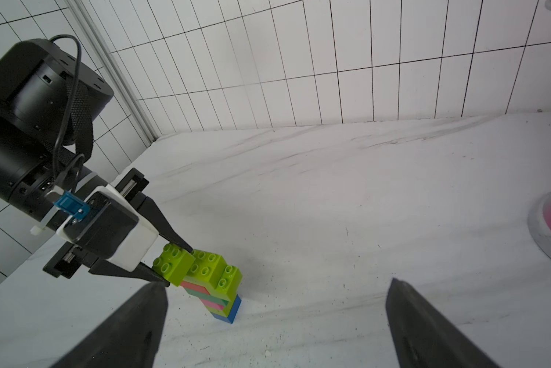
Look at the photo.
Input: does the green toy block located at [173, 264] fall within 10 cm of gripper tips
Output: no
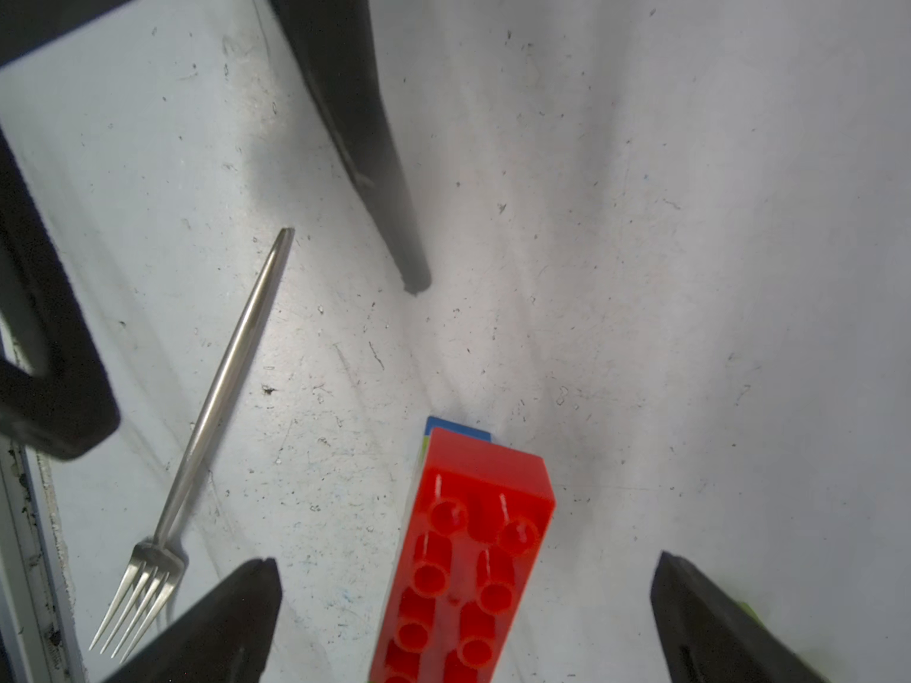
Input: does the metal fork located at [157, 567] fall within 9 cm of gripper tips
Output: no
